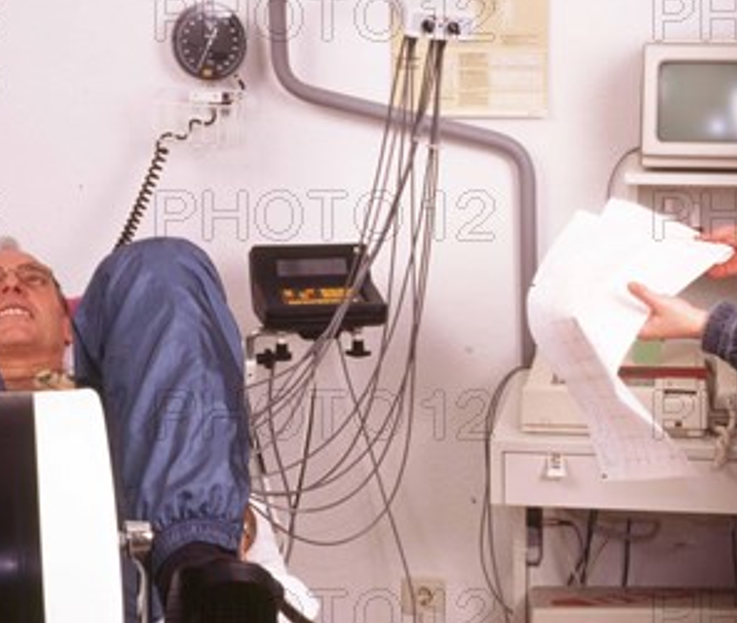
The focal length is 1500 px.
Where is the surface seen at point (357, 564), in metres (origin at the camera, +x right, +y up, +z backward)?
(-0.02, -0.51, -2.99)

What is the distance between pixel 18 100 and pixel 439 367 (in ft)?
3.16

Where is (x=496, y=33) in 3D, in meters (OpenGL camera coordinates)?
(0.23, 0.50, -2.75)

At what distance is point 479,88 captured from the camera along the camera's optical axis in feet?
9.09

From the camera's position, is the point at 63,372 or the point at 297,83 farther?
the point at 297,83

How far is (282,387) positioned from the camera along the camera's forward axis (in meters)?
2.83

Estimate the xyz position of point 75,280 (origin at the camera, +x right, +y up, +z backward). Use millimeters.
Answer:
(-581, 61, -3008)

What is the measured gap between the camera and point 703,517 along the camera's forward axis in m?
2.82

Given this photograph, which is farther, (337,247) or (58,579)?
(337,247)

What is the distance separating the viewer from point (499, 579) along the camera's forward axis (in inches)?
116

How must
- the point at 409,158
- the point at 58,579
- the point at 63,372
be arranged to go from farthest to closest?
the point at 409,158 > the point at 63,372 > the point at 58,579

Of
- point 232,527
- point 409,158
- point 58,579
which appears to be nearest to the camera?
point 58,579

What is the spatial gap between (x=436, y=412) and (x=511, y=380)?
20cm

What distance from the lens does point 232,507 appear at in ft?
4.93

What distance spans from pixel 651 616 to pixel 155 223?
121 cm

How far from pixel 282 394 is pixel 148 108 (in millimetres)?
610

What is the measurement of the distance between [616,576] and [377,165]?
0.92 metres

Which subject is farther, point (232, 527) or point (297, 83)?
point (297, 83)

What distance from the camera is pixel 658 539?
2862 millimetres

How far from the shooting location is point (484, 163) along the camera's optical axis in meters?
2.79

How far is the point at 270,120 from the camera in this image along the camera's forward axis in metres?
2.86

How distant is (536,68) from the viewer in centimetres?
275

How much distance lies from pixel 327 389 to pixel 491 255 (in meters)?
0.41
